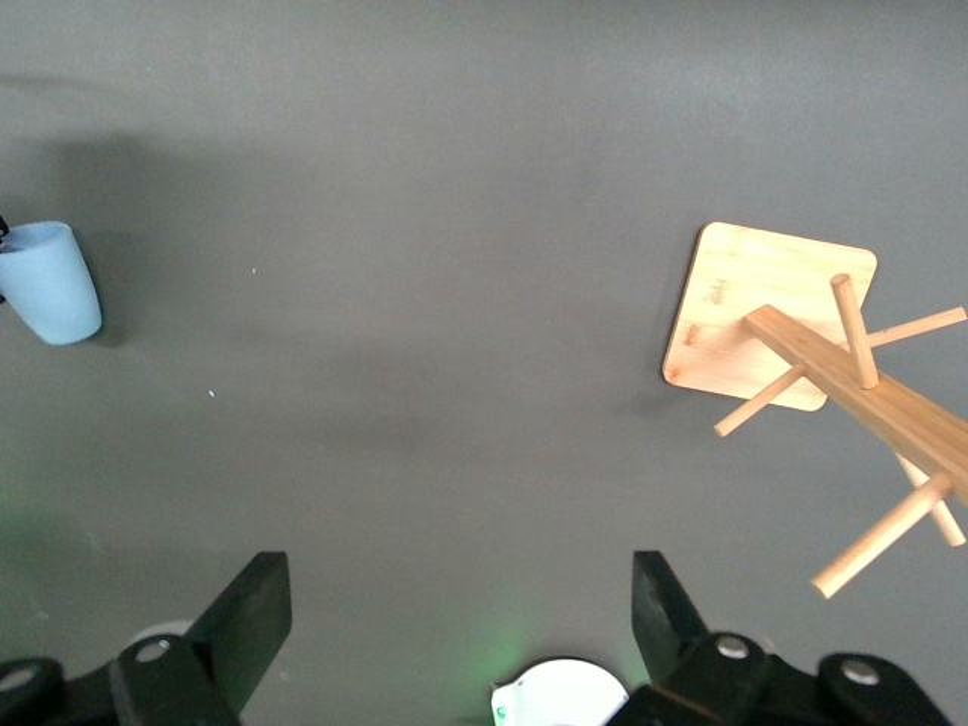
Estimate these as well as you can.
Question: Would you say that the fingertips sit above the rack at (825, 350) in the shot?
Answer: no

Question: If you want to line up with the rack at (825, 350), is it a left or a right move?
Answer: right

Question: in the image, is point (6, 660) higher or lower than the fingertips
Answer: lower

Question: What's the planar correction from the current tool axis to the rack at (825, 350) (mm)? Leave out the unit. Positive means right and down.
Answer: (253, -41)

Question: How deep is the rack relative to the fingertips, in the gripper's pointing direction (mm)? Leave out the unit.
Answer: 254

